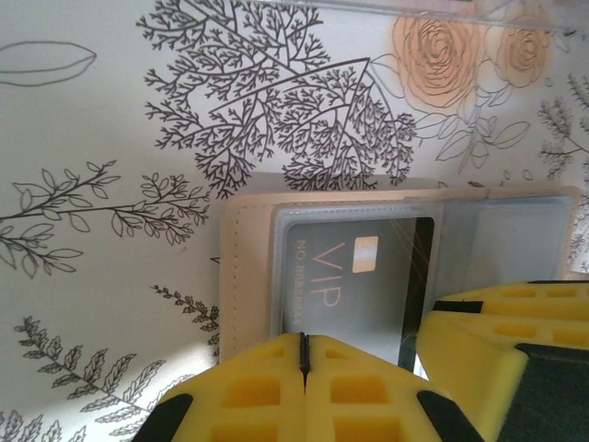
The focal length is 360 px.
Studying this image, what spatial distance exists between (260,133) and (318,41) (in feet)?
0.099

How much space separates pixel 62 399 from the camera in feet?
0.287

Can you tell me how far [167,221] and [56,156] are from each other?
2.8cm

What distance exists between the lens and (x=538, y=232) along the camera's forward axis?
147mm

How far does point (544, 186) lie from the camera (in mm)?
153

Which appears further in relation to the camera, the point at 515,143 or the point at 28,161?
the point at 515,143

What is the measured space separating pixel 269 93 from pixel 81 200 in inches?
2.07

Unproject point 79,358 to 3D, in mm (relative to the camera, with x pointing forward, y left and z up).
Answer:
(87, 54, -34)

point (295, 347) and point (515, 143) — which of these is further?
point (515, 143)

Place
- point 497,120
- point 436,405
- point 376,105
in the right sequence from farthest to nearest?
point 497,120, point 376,105, point 436,405

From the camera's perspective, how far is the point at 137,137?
0.273ft

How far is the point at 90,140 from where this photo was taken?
79 millimetres

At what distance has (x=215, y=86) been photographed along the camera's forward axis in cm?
8.8

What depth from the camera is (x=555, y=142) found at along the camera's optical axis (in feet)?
0.493

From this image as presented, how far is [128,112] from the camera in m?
0.081

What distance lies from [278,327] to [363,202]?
0.044 meters

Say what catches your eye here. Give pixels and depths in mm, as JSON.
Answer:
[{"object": "flowered table", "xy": [92, 138], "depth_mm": 79}, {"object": "card holder", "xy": [247, 276], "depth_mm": 96}]

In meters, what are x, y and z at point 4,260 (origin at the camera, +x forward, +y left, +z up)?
(0.077, 0.064, -0.008)
